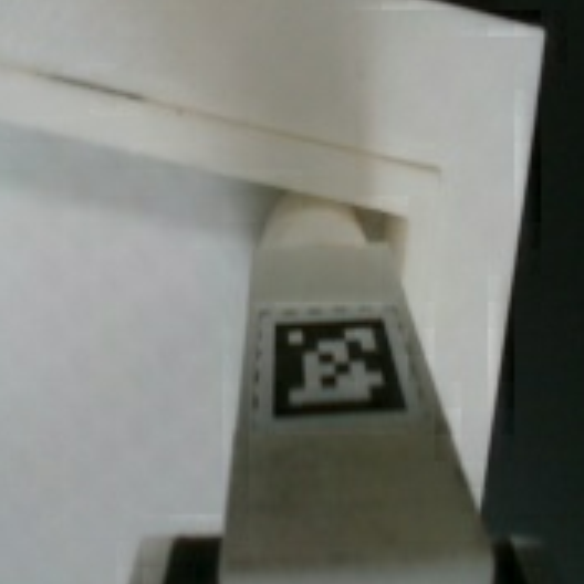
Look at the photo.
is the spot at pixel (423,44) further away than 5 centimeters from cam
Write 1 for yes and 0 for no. 1
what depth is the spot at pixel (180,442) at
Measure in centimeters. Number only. 16
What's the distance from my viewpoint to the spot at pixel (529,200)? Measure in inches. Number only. 6
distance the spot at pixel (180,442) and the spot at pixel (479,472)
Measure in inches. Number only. 3
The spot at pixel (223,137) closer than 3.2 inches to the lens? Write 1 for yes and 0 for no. 0
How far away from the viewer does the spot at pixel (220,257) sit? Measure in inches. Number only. 6
